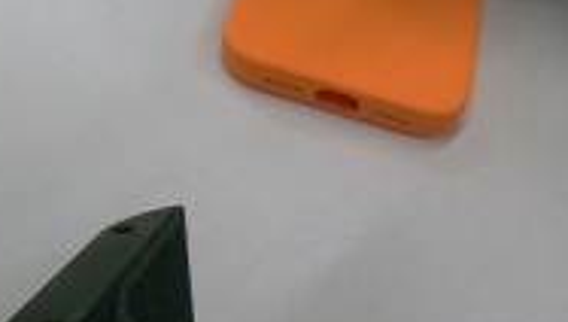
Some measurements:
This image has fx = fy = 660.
Which has the larger distance to the camera, the spot at column 435, row 256 or the case at column 366, row 4?
Answer: case at column 366, row 4
Checking: how far is the spot at column 517, row 168 from my camera right now? I need it in cm. A rough figure will do.
Answer: 19
What's the camera's distance to the spot at column 113, row 183? I need it in cm. A rough figure will do.
Answer: 17
When you look at this photo, can you tell me which of the two, the spot at column 201, row 220 or the spot at column 329, row 95, is positioned farther away from the camera that took it?
Answer: spot at column 329, row 95
Depth of the spot at column 302, row 31 from the viewer? I need it in cm. A rough figure will do.
Answer: 20
Depth estimate for the spot at column 505, row 56, please. I need it in cm. A rough figure will do.
Answer: 22
